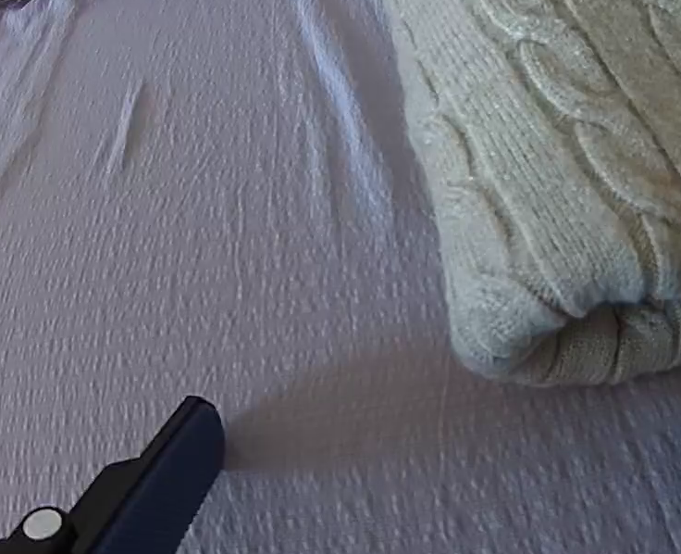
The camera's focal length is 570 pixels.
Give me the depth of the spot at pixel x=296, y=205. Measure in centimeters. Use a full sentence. The range from the camera to the spot at pixel x=296, y=205 is 14.8 cm.
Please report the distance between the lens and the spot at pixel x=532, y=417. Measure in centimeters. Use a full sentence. The spot at pixel x=532, y=417 sits 10.7 cm from the camera.
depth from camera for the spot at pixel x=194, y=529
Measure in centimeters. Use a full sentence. Relative to the camera, the spot at pixel x=194, y=529 sits at a depth of 10.6 cm.
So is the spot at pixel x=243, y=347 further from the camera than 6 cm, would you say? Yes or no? Yes.
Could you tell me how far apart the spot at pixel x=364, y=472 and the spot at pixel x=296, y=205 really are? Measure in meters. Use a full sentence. The straight-line distance between the spot at pixel x=364, y=472 and the spot at pixel x=296, y=205 is 0.072 m.
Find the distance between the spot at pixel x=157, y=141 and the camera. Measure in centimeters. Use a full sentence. The distance from the camera to the spot at pixel x=157, y=141 is 17.4 cm.
